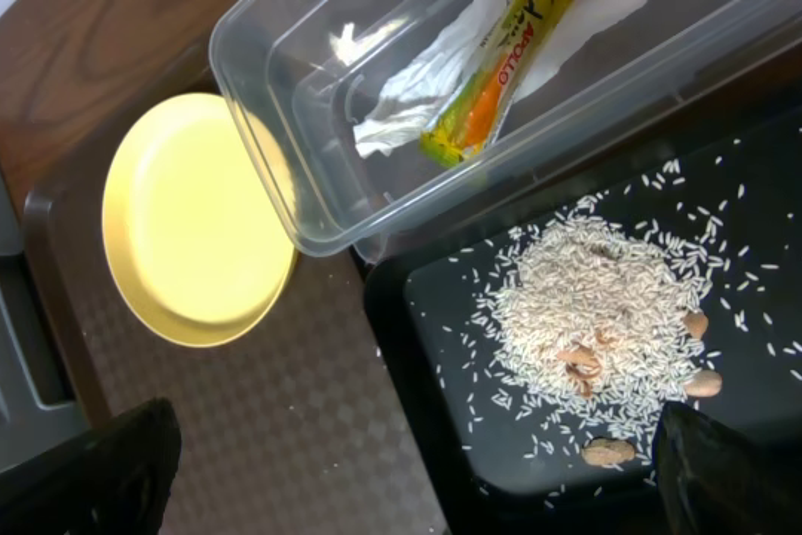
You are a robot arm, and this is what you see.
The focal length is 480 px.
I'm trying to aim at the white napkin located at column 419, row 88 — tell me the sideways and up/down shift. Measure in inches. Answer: right 0.2 / up 1.9
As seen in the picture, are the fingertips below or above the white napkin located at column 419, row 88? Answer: below
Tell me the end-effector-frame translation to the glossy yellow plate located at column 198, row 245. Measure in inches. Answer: left 6.5 / down 2.7 / forward 10.7
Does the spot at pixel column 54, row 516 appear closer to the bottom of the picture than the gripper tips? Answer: yes
